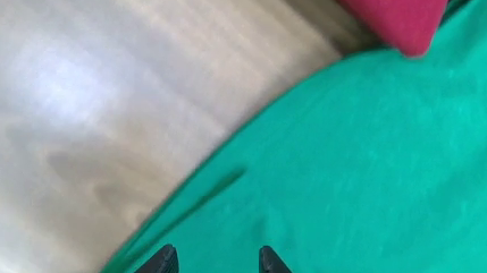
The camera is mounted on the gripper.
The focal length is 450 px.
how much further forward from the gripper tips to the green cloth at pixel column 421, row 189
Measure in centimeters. Approximately 9.1 cm
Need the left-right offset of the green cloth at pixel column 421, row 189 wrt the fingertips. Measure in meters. 0.116 m right
